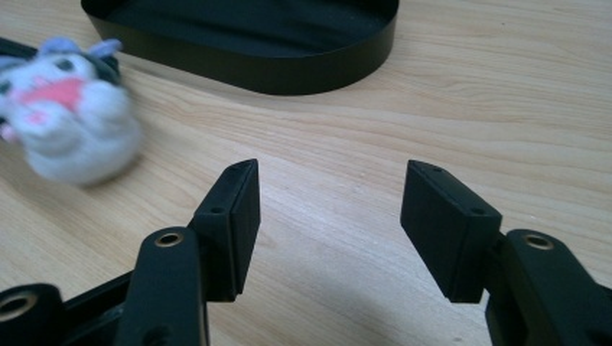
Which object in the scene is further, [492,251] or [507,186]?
[507,186]

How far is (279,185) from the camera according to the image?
17.2 cm

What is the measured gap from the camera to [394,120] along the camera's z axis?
19.6 centimetres

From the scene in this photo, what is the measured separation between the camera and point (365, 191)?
0.542ft

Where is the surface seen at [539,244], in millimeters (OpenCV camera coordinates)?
(50, 15, 67)

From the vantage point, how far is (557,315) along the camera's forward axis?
0.049 metres

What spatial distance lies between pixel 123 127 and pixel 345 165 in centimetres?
12.4

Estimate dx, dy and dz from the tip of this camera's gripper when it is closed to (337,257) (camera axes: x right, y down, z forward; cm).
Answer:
(0.6, 3.2, 3.1)

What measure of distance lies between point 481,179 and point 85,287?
0.201 m

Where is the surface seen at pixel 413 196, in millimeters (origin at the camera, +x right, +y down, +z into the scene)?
(33, 7, 96)

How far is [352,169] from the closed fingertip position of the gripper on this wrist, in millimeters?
66

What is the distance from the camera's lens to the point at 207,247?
2.83 inches

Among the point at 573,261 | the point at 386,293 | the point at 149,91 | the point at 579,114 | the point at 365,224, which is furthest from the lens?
the point at 149,91

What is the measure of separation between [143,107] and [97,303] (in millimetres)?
192

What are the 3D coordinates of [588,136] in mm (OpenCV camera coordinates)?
(161, -21, 177)

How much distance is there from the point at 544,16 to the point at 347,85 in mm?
189

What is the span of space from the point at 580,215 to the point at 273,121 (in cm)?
17.0

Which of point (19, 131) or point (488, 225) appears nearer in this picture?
point (488, 225)

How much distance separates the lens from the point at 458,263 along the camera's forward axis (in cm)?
7.5

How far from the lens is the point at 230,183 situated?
87mm

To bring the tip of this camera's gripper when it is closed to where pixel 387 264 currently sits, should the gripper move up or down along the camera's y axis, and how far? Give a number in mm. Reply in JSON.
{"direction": "down", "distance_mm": 34}

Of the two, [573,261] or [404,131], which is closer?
[573,261]

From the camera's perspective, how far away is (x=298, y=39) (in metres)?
0.261

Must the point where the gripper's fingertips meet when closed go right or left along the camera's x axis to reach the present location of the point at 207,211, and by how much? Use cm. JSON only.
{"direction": "left", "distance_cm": 3.1}

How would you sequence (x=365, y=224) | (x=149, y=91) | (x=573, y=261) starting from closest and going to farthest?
(x=573, y=261) → (x=365, y=224) → (x=149, y=91)

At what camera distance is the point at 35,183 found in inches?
7.32

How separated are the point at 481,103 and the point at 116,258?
0.747 feet
